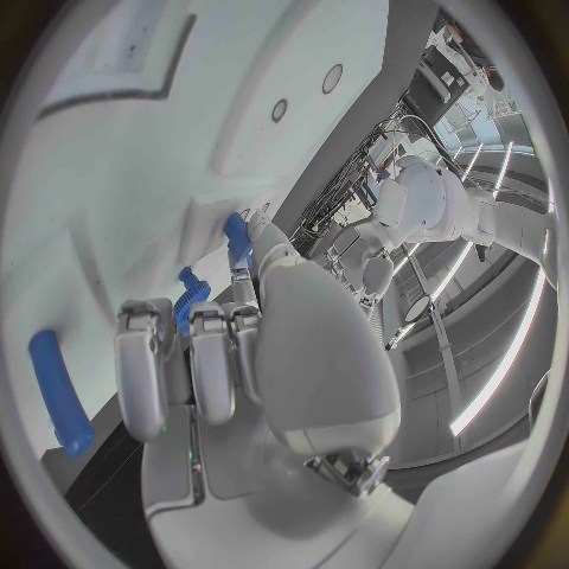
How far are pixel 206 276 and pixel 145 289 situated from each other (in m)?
0.096

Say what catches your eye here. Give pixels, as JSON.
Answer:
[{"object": "blue rod", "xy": [57, 392]}]

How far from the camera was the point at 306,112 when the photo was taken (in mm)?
90

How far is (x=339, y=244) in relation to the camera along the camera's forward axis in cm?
25.3

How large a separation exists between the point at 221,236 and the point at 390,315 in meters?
3.705

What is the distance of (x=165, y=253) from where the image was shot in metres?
0.093

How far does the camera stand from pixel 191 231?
96 millimetres

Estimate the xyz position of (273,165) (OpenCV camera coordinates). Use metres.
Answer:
(-0.005, -0.080, 0.121)

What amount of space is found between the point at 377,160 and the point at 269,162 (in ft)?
2.721

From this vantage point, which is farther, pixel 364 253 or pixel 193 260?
pixel 364 253

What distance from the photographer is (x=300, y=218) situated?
1.713 feet

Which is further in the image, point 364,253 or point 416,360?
point 416,360

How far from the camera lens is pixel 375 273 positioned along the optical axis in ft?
0.692

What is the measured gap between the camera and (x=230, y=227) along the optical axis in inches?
4.88

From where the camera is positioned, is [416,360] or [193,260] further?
[416,360]

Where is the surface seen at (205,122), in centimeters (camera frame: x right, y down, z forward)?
(-3.4, -5.9, 5.4)

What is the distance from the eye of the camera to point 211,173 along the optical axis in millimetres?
81
